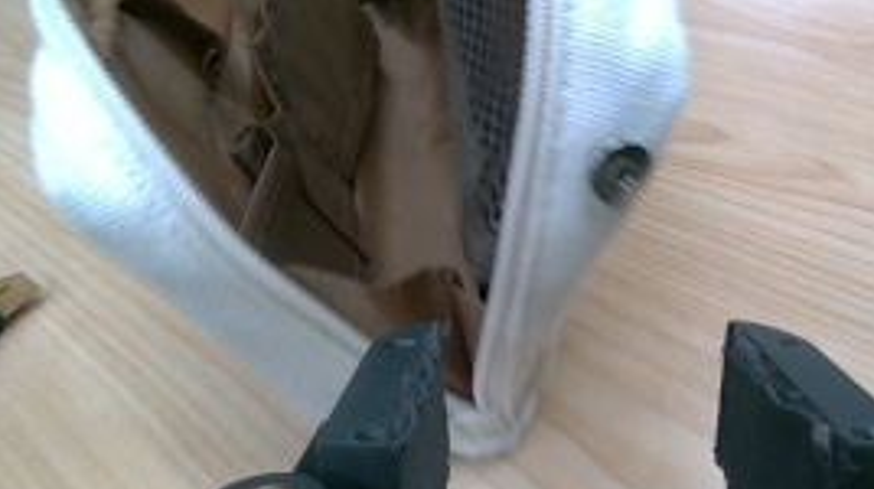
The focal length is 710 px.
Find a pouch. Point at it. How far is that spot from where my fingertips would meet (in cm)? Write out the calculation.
Where the fingertips would meet: pixel (582, 376), depth ≈ 11.2 cm
Pouch: pixel (353, 125), depth ≈ 23.2 cm
Ahead = object depth - fingertip depth = 23.2 - 11.2 = 12.0 cm
Right of the fingertips ≈ -6.5 cm
Down from the fingertips ≈ -7.5 cm
Total distance = √(ahead² + right² + down²) = √(12.0² + (-6.5)² + (-7.5)²) = 15.6 cm
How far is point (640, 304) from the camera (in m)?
0.188
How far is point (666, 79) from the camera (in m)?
0.107
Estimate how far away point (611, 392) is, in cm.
17.4
